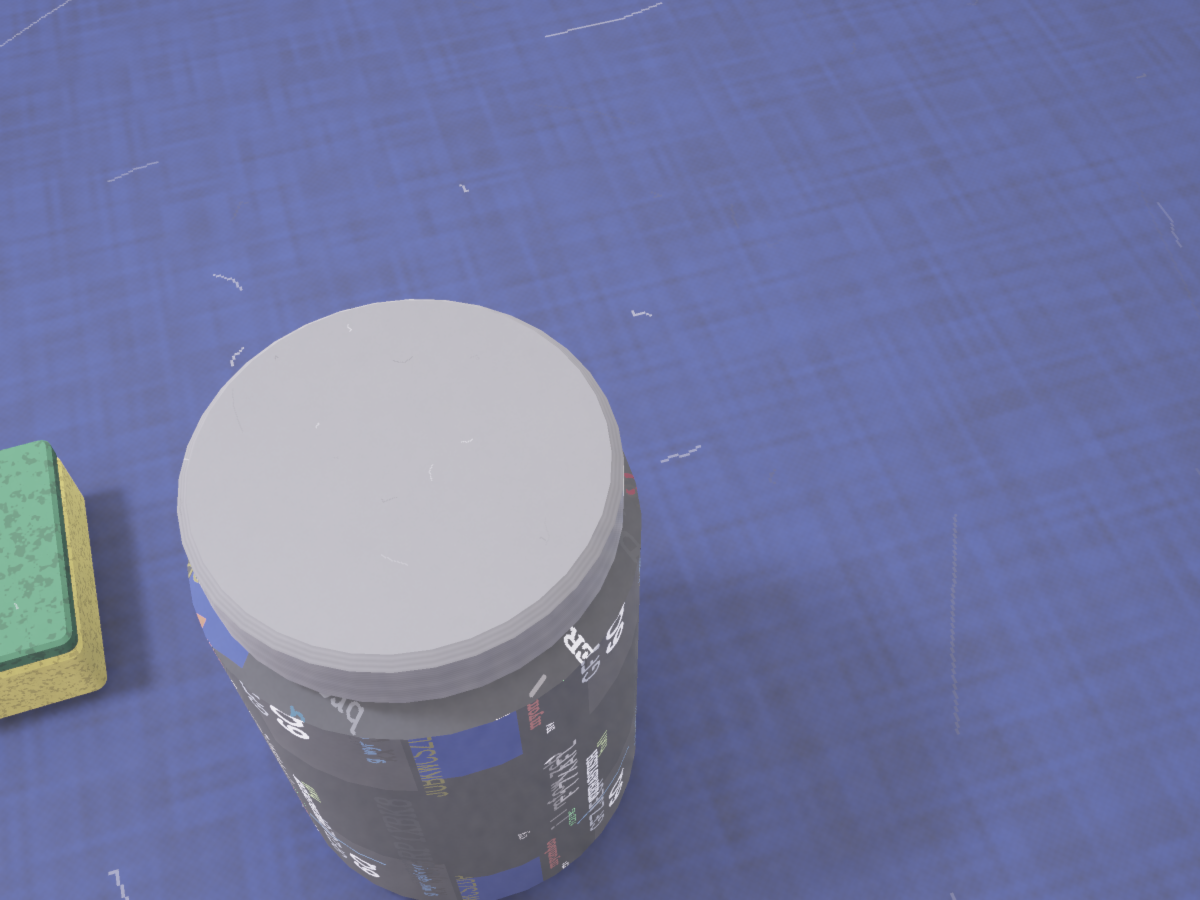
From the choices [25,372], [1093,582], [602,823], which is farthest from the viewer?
[25,372]

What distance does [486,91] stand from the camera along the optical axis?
43.9cm

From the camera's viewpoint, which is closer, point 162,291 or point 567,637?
point 567,637

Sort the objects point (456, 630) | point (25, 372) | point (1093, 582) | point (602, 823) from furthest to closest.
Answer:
1. point (25, 372)
2. point (1093, 582)
3. point (602, 823)
4. point (456, 630)

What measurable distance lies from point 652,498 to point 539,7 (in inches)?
8.13

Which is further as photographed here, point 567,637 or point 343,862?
point 343,862

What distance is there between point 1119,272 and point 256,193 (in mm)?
264

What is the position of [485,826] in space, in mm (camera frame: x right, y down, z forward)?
(-21, 70, 246)

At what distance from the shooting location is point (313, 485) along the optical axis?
21.1cm

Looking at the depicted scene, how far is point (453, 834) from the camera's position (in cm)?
24.7

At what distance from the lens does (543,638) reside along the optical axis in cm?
20.5

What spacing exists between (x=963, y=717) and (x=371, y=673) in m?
0.171

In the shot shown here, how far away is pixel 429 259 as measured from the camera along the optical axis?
0.397 m

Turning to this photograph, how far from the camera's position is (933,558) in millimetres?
338

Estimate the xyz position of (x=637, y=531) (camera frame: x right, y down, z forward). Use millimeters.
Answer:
(6, 14, 228)

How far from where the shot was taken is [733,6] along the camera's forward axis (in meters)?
0.463

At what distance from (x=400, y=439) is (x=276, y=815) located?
0.128 metres

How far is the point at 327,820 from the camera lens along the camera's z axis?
261 mm

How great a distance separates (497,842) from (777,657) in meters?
0.095

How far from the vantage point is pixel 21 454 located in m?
0.326

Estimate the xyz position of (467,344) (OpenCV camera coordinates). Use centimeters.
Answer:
(-2.3, -1.8, 22.7)

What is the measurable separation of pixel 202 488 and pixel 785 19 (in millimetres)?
319

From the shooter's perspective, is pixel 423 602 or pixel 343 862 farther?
pixel 343 862
